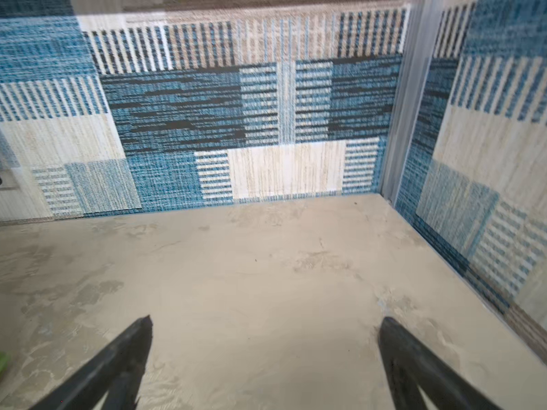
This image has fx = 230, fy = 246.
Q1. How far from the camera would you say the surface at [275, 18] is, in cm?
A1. 39

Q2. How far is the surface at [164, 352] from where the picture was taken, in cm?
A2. 25

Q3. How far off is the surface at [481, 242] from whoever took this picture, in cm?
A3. 34

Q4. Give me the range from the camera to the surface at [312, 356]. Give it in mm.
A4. 245

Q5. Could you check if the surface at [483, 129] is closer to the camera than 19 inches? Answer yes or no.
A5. yes

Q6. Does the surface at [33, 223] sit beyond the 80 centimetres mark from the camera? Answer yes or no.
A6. no

